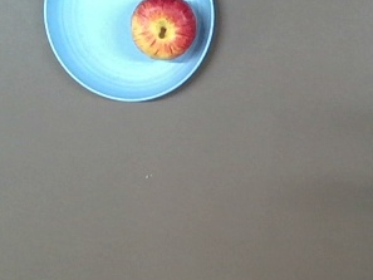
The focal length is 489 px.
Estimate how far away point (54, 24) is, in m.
0.575
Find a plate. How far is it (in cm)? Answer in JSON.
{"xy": [93, 11], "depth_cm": 58.1}
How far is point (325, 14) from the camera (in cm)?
58.0
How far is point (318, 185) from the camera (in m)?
0.619
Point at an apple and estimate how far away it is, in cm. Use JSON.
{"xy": [164, 26], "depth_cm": 52.3}
